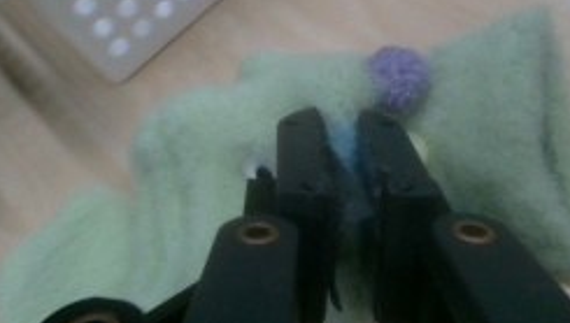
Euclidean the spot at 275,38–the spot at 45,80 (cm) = 13.8
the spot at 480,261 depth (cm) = 6.5
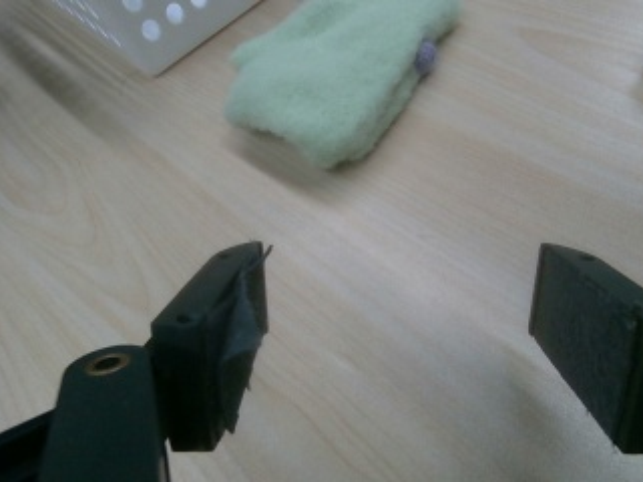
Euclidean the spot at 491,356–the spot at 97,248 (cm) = 15.9
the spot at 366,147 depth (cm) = 17.1
